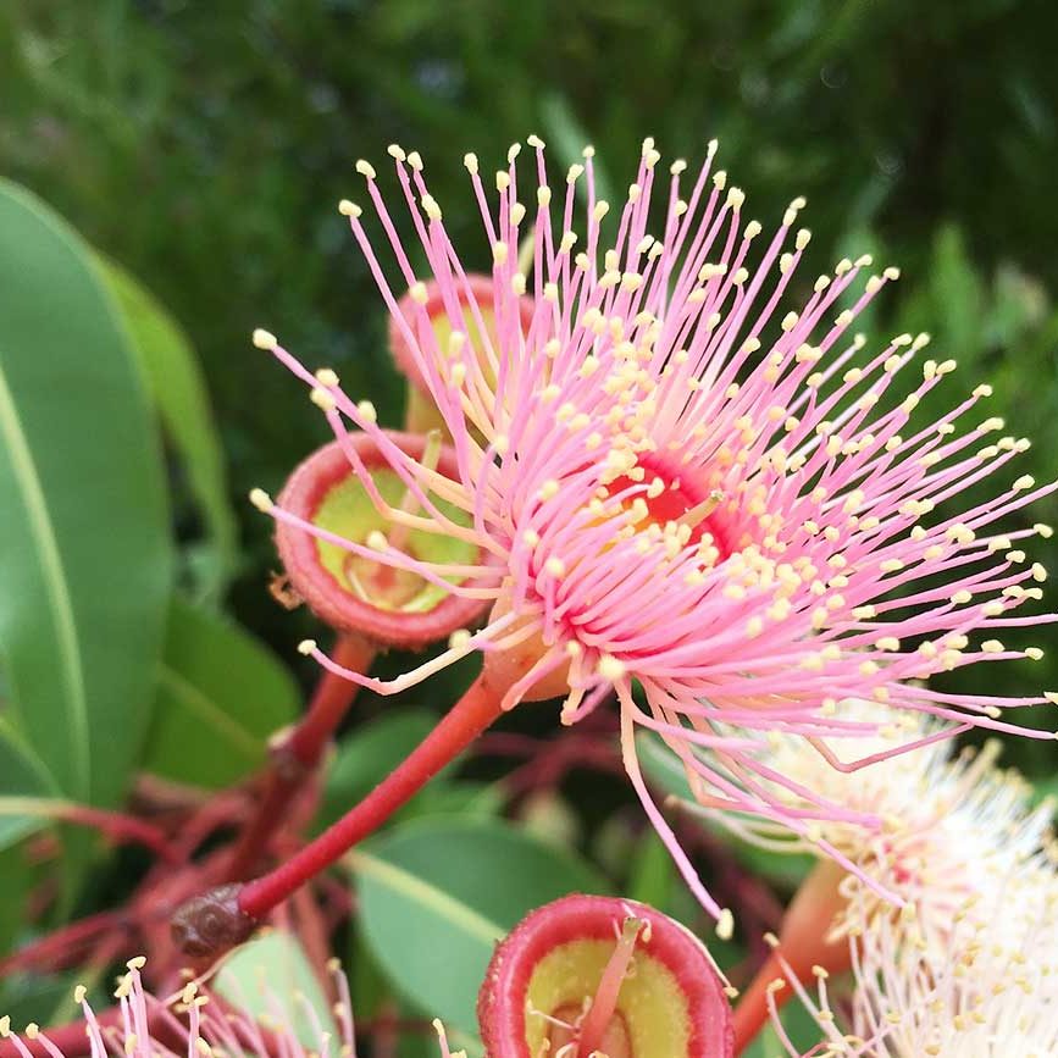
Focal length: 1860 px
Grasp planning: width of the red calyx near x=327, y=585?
Just about 0.6 inches.
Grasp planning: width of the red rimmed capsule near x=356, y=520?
Just about 0.6 inches.
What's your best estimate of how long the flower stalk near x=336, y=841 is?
It comes to about 1.0 inches.
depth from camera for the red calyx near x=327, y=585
The camera is 5.0 inches from the red calyx near x=327, y=585.
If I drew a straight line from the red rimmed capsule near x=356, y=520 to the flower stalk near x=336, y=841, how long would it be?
Estimated: 1.0 inches.
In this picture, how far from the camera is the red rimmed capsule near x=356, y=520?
The camera is 5.4 inches from the red rimmed capsule near x=356, y=520.
